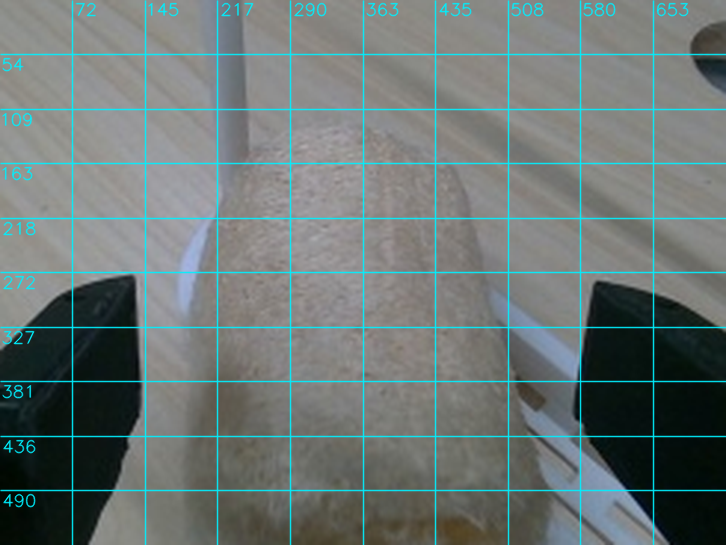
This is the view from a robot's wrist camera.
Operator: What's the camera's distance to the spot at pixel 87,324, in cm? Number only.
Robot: 7.8
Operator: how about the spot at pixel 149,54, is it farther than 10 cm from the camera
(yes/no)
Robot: yes
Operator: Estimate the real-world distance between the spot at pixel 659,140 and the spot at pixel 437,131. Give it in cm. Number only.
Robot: 7.4
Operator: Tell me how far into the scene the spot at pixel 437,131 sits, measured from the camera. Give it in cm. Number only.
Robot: 21.5
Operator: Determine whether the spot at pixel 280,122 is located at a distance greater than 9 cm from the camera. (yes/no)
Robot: yes
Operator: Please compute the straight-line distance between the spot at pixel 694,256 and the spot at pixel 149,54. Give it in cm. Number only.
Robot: 18.9
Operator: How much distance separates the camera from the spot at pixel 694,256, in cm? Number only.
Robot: 19.9
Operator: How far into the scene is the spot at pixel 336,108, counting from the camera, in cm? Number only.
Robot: 21.6
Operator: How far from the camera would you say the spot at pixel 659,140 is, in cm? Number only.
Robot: 22.3
